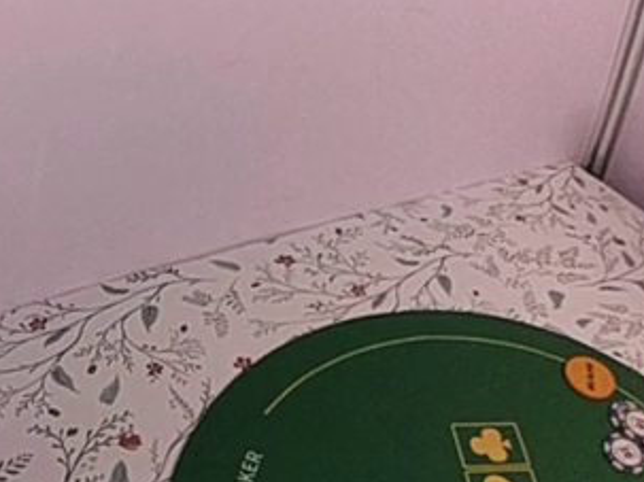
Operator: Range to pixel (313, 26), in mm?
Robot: about 601 mm
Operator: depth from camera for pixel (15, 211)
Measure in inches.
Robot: about 20.7 in
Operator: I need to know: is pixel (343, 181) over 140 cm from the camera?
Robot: no
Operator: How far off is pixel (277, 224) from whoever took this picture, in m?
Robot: about 0.708 m
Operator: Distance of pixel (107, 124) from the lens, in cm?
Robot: about 53.5 cm
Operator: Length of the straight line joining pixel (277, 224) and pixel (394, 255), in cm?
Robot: about 12.0 cm
